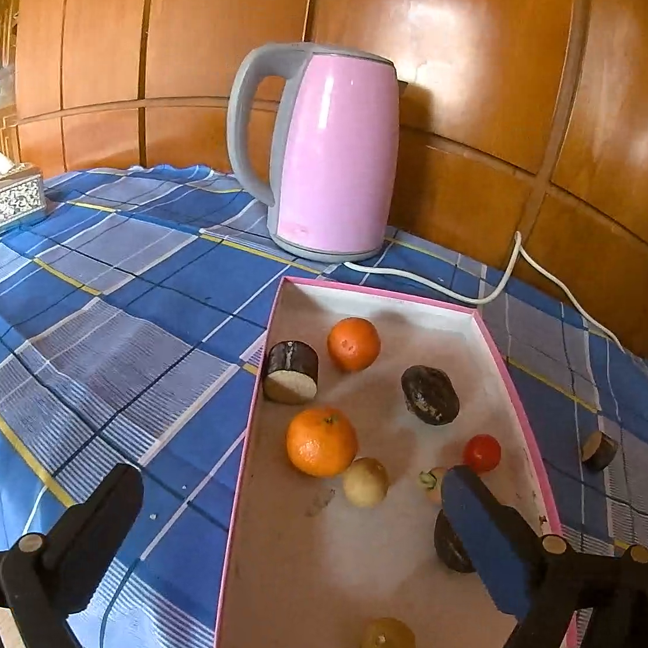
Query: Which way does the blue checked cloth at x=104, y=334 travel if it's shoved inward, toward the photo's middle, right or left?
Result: Right.
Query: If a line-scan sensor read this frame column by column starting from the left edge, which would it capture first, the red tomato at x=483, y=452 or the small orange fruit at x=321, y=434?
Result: The small orange fruit.
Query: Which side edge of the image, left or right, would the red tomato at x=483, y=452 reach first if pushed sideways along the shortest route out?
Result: Right.
